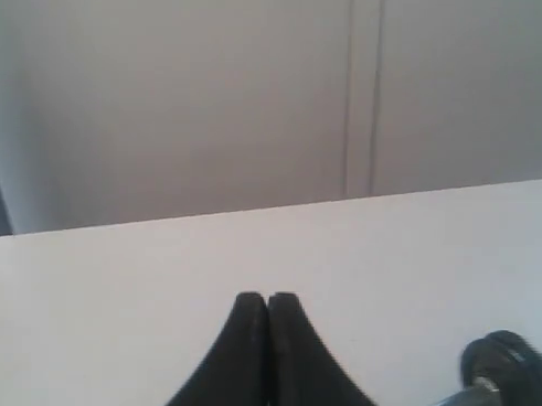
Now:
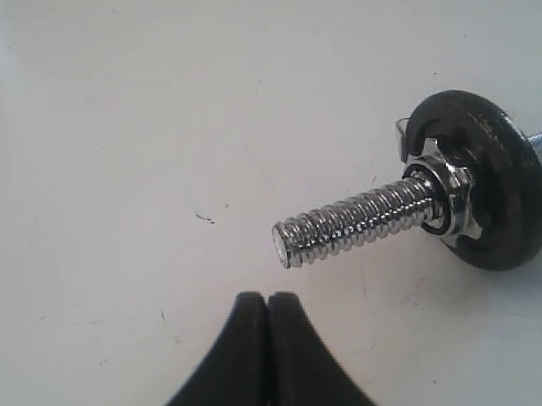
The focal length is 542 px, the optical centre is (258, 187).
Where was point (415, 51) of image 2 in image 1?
[344, 321]
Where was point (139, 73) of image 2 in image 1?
[149, 348]
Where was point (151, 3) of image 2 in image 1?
[153, 274]
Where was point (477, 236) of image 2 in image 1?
out of view
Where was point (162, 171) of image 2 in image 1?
out of view
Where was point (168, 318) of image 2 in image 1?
out of view
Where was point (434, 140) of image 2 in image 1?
out of view
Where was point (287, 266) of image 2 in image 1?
out of view
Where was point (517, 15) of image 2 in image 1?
[414, 285]
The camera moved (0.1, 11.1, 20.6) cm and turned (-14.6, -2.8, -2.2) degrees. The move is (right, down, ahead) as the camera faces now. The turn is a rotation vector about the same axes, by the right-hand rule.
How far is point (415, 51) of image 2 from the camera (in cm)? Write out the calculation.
Same point in image 1: (344, 321)
Lens distortion: small
Without the rotation = (344, 321) rotated by (14.6, 2.8, 2.2) degrees = (366, 184)
Shift in y = 184 - 51 = 133 px
Pixels from centre = 184 - 187 = -3 px
Depth = (focal length · move down - pixels from centre · move ahead) / shift = (542 · 11.1 - (-3) · 20.6) / 133 = (6016.2 - (-61.8)) / 133 = 6078 / 133 = 45.7 cm
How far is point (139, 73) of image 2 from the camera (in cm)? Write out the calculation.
Same point in image 1: (149, 348)
Lens distortion: small
Without the rotation = (149, 348) rotated by (14.6, 2.8, 2.2) degrees = (177, 201)
Shift in y = 201 - 73 = 128 px
Pixels from centre = 201 - 187 = 14 px
Depth = (focal length · move down - pixels from centre · move ahead) / shift = (542 · 11.1 - 14 · 20.6) / 128 = (6016.2 - 288.4) / 128 = 5727.8 / 128 = 44.7 cm
